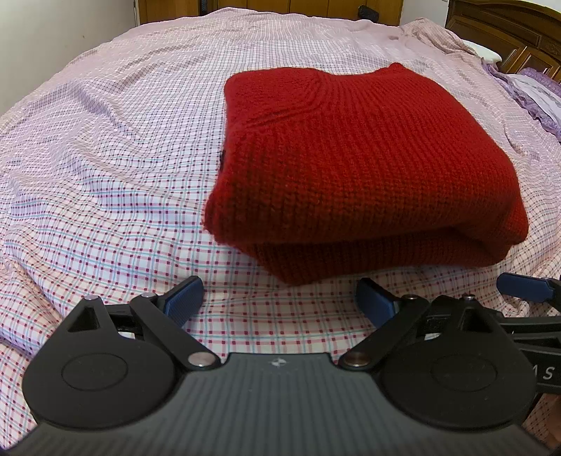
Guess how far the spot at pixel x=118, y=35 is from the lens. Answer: 78.4 in.
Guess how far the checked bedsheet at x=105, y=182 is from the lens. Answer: 7.1 in.
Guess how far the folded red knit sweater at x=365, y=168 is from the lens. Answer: 3.6 in.
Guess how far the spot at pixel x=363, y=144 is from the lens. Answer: 3.8 in.
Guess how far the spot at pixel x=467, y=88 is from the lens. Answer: 19.2 in.
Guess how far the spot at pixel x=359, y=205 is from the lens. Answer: 3.4 in.
